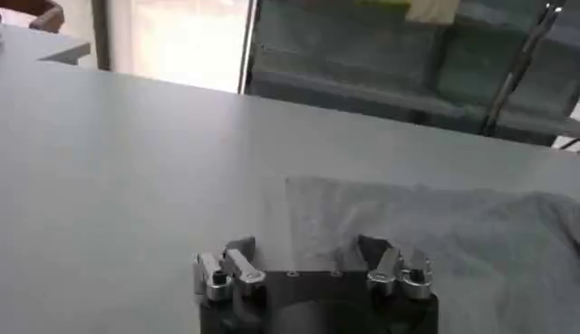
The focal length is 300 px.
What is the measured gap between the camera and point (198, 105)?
1.493ft

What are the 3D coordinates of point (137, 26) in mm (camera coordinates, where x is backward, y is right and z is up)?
(-1454, -754, 705)

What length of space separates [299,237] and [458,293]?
0.429 ft

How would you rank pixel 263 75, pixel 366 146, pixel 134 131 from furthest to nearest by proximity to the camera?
1. pixel 263 75
2. pixel 366 146
3. pixel 134 131

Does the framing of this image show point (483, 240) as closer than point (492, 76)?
Yes

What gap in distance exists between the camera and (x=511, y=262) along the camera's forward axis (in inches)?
11.12

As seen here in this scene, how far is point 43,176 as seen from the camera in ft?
0.802

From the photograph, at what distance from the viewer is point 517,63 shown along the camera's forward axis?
1072 mm

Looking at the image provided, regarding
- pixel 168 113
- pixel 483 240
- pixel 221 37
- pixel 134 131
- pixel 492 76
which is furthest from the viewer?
pixel 221 37

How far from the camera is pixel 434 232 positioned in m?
0.297

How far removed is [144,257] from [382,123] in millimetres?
503

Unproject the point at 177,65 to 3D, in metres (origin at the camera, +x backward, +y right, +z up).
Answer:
(-1.551, -0.593, 0.546)

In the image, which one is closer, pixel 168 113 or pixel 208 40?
pixel 168 113

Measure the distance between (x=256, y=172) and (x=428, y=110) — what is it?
108.9cm

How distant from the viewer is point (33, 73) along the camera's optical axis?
42.3 centimetres

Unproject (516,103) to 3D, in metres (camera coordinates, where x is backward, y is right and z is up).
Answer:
(-1.671, 1.269, 0.377)

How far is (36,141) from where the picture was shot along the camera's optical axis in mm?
285

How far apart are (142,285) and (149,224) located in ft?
0.182

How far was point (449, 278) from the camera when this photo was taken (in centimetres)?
24.5

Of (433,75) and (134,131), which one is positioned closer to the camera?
(134,131)

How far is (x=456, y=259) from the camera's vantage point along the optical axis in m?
0.266

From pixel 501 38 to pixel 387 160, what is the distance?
1249mm

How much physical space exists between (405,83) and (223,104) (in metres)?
1.206
